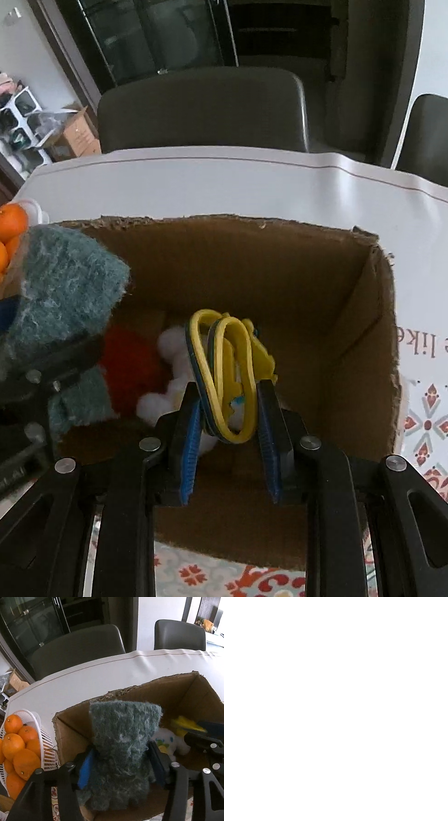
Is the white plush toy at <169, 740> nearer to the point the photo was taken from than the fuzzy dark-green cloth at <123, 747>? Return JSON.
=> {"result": false}
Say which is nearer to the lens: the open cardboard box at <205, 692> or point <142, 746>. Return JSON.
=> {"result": "point <142, 746>"}
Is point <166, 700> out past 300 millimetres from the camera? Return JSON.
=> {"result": false}
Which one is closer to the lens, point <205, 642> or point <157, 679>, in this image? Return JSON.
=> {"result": "point <157, 679>"}
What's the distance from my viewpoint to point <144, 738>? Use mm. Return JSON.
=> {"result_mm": 98}
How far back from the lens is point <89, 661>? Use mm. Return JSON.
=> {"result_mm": 392}
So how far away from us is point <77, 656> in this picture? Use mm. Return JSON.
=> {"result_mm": 375}
